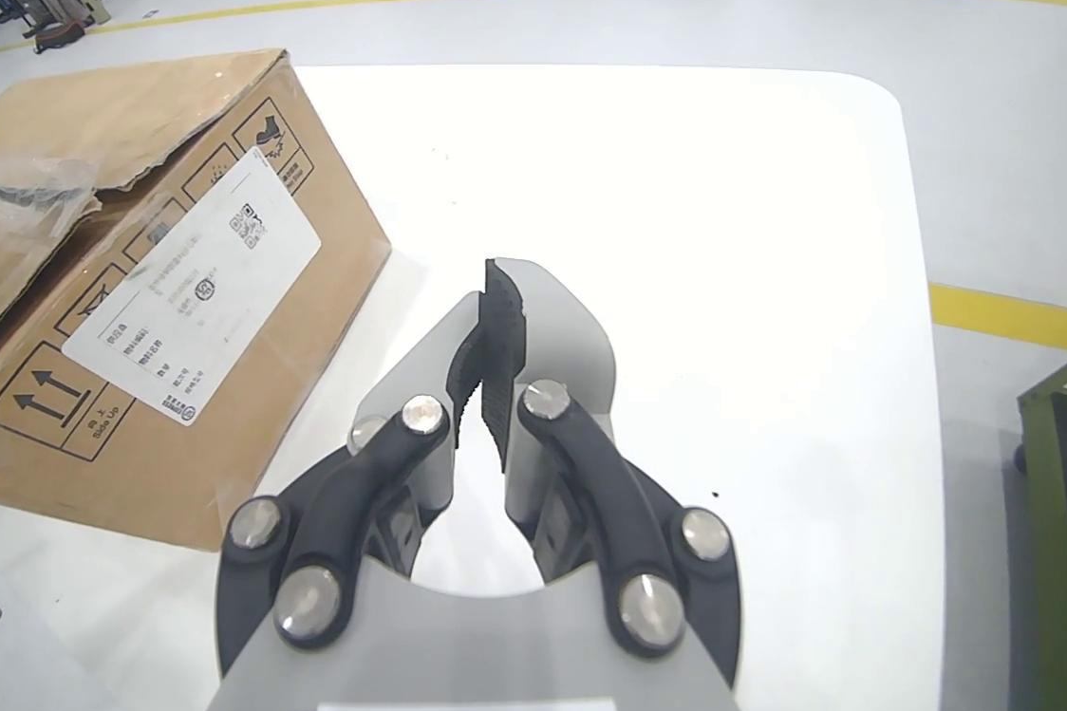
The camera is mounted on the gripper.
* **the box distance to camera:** 200 millimeters
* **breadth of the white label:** 70 millimeters
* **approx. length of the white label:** 127 millimeters
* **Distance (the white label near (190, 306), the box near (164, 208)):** 48 millimeters
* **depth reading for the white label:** 218 millimeters
